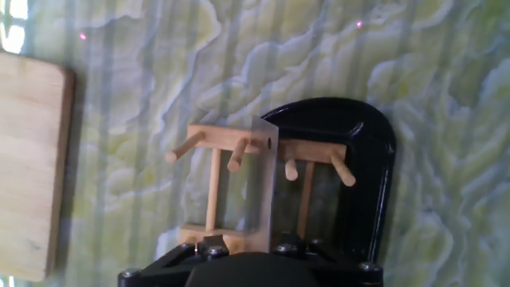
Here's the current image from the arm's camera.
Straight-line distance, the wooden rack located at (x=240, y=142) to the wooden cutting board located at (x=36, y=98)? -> ~20 cm
